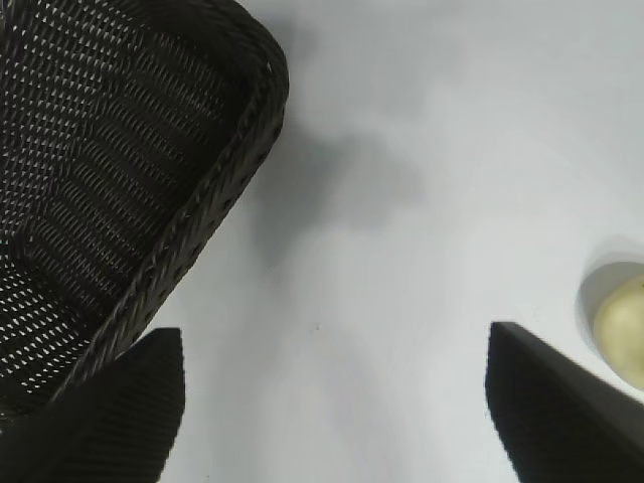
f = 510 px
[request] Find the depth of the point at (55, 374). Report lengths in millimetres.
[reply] 342 mm
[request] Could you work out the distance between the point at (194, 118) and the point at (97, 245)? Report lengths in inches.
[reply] 4.9 in
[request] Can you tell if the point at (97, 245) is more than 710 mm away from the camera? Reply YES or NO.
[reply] NO
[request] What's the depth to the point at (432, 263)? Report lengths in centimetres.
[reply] 33.3 cm
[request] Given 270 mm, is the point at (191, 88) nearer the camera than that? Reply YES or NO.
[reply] NO
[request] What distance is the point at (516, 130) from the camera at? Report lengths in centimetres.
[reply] 32.3 cm
